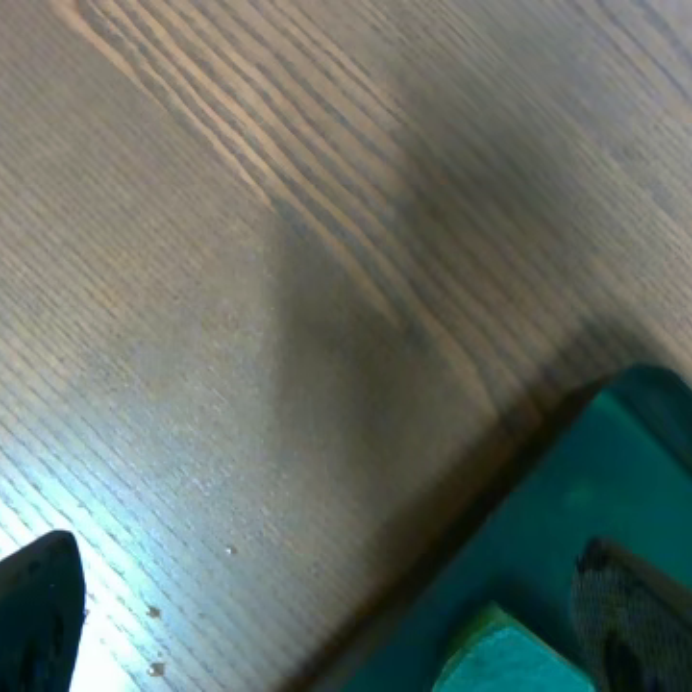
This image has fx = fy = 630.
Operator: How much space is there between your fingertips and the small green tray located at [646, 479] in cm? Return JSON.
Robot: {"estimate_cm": 24.2}
